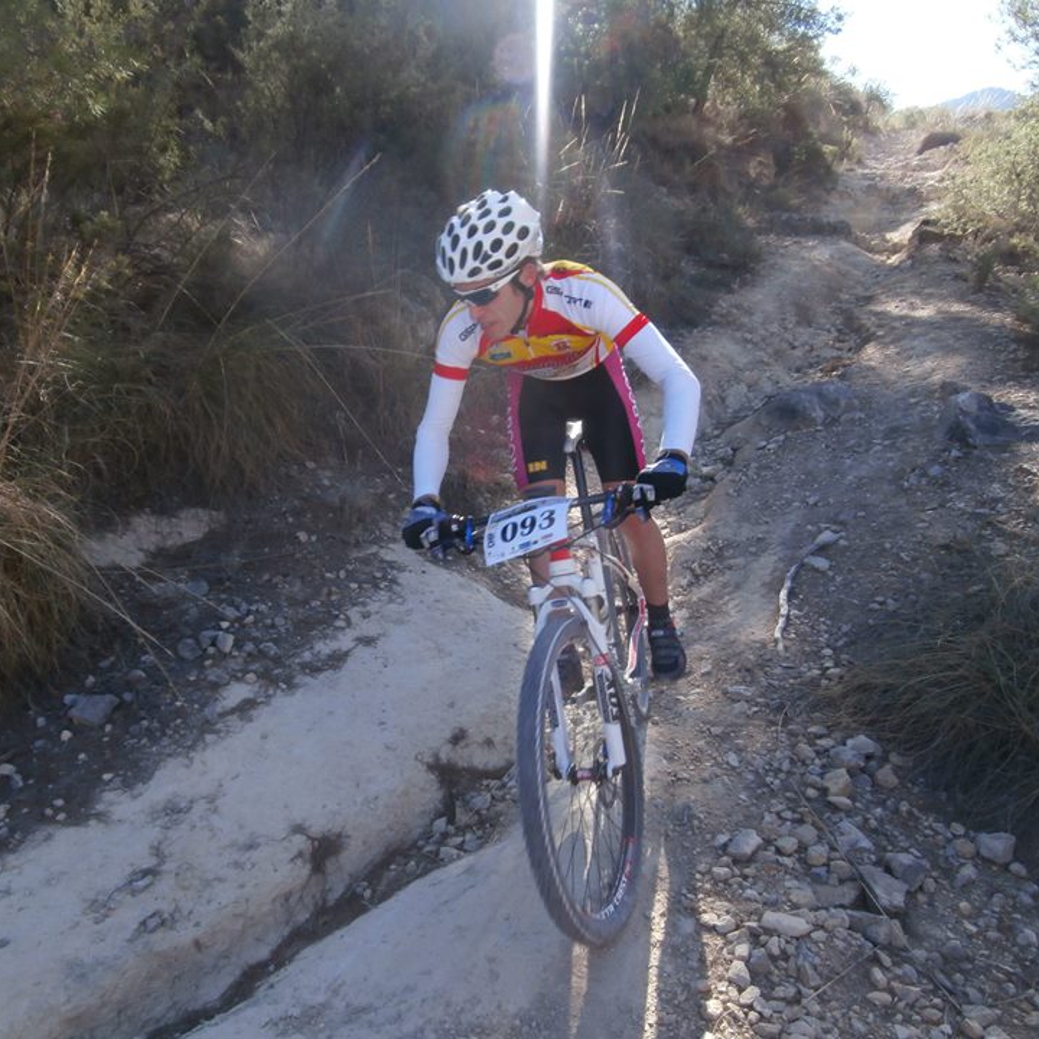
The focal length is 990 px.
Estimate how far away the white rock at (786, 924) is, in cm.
281.2
